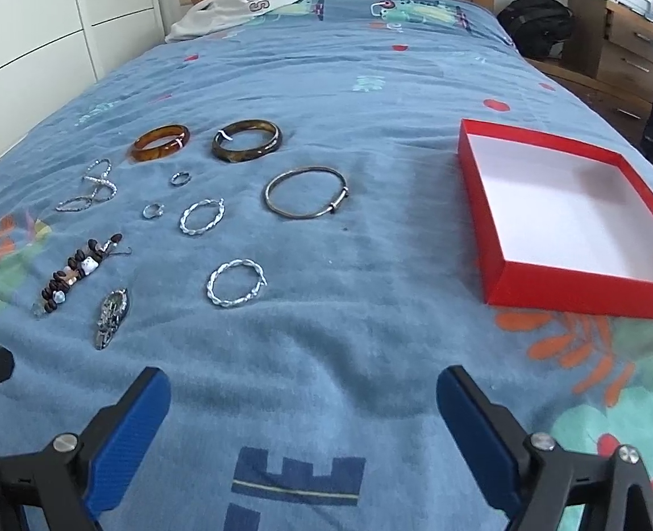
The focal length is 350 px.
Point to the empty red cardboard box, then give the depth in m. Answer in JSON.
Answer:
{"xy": [593, 289], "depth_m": 0.169}

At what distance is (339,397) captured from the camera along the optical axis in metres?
0.17

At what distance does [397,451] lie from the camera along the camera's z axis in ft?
0.48

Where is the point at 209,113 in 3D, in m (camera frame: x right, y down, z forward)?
(-0.156, -0.207, 0.423)

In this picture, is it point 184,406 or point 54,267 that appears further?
point 54,267

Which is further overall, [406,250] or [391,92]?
[391,92]

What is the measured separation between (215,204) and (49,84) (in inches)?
52.49

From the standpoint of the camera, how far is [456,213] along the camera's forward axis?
0.845 ft

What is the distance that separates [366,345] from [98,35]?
5.789ft

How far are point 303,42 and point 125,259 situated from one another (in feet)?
2.51

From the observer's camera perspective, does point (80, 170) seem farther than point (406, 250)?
Yes

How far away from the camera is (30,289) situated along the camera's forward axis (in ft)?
0.75

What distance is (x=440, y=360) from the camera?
17.5cm

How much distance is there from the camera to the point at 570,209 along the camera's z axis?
10.44 inches

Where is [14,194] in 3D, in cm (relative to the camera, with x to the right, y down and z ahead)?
(-44.2, -10.5, 34.1)

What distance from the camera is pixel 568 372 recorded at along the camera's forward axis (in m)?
0.16

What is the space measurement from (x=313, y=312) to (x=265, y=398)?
0.06 meters

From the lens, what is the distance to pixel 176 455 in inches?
5.75
